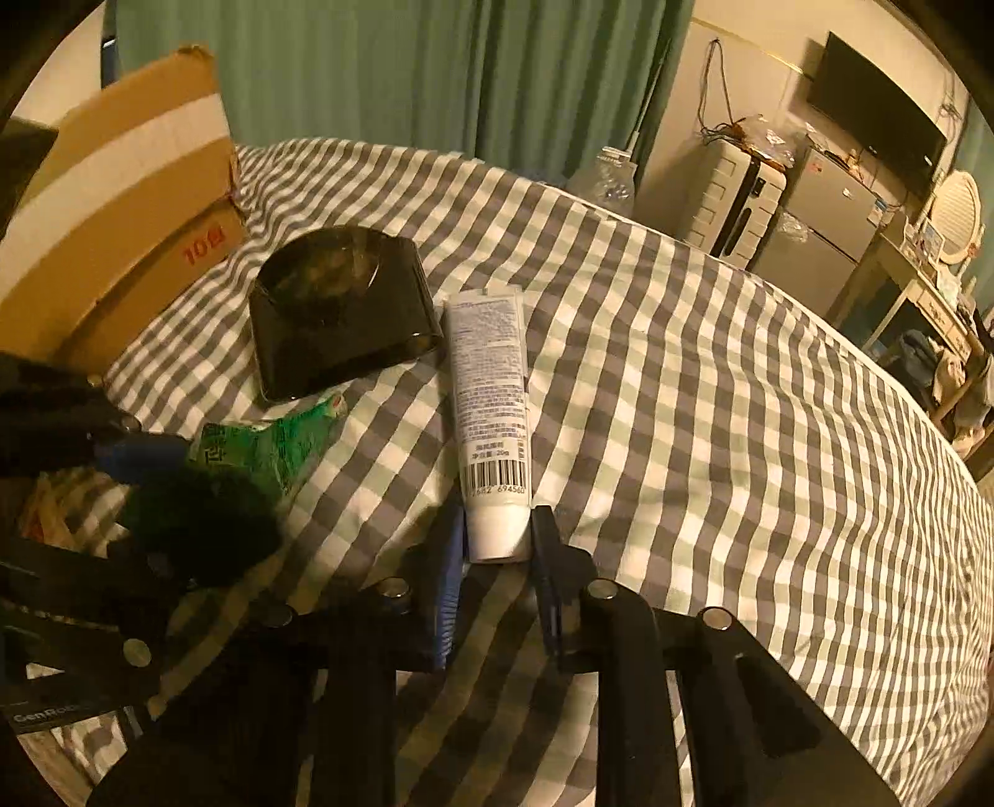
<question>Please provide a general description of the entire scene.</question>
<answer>A white tube lies between the jaws of a black and blue gripper on a checked fabric surface, near a glossy black dish, a green wrapper and a cardboard box. Green curtains hang behind the surface. A suitcase, a small refrigerator, a wall-mounted screen and a table with a mirror are visible on the right.</answer>
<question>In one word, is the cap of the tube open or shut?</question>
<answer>Shut</answer>
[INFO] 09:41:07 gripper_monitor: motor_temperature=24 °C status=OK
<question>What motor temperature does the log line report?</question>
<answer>24 °C</answer>
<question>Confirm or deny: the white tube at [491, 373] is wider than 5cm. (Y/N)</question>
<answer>N</answer>
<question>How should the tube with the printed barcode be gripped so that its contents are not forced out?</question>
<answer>Gently, by its rigid cap.</answer>
